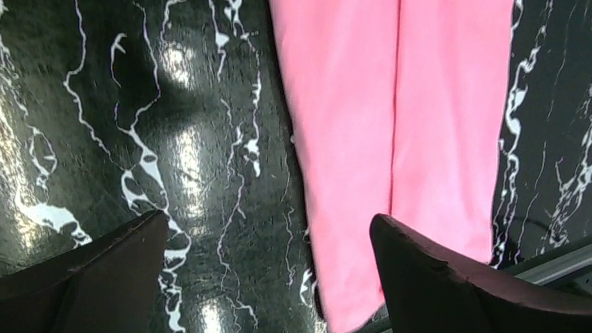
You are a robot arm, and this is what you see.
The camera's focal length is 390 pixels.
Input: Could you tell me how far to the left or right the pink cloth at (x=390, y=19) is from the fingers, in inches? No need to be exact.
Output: 3 inches right
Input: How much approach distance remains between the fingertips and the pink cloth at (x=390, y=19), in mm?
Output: 163 millimeters
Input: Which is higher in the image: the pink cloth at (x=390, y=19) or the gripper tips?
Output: the pink cloth at (x=390, y=19)
